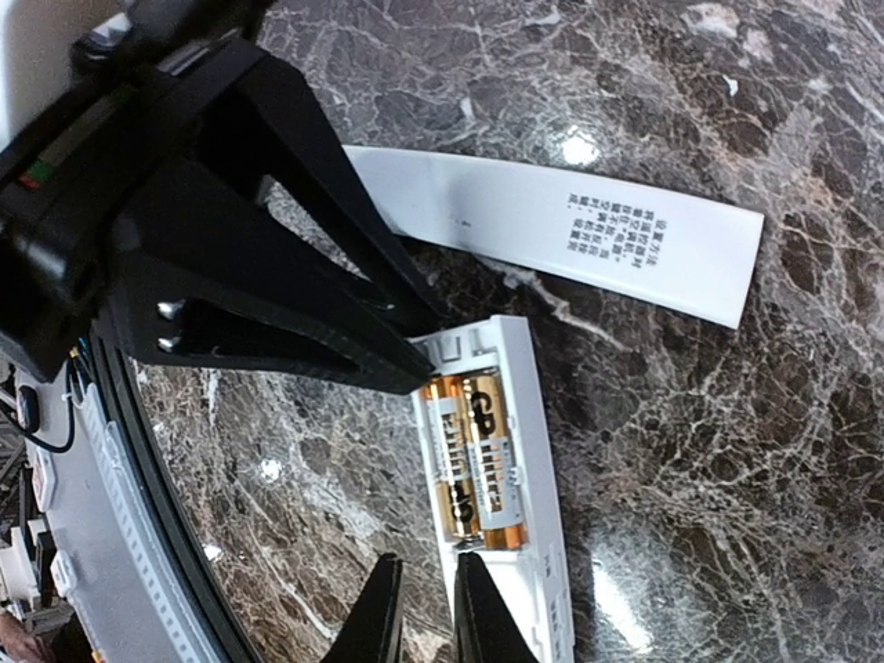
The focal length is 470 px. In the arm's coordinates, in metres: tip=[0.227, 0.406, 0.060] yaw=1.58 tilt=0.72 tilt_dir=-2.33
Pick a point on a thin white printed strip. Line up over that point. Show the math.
Thin white printed strip: pixel (680, 252)
Going straight down, the gripper lands at: (478, 539)
Offset right in the picture ≈ 0.048 m
Offset up in the picture ≈ 0.071 m
Picture right, in the arm's axes = (cos(yaw), sin(yaw)) = (cos(1.58), sin(1.58)) = (-0.009, 1.000)
Picture up, in the arm's axes = (-sin(yaw), cos(yaw)) = (-1.000, -0.009)
Move = offset right * picture right + offset up * picture up = 0.048 * (-0.009, 1.000) + 0.071 * (-1.000, -0.009) = (-0.071, 0.047) m
New position = tip + move = (0.227, 0.406) + (-0.071, 0.047) = (0.156, 0.453) m
Length of the move = sqrt((-0.071)^2 + 0.047^2) = 0.085 m
Lined up to begin with (within 0.02 m)? 0.085 >= 0.02, so no
